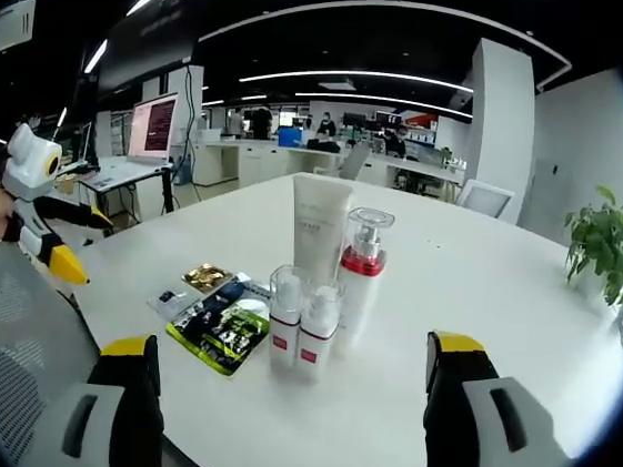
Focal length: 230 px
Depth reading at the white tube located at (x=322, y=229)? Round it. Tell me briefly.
Approximately 0.22m.
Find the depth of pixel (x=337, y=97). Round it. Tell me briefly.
Pixel (x=337, y=97) sits about 5.16m away.
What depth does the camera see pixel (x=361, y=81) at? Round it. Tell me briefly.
Depth: 4.71m.
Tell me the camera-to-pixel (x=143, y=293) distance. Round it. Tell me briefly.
It's roughly 0.30m from the lens.
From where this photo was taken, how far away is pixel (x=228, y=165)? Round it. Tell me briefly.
Close to 3.69m.
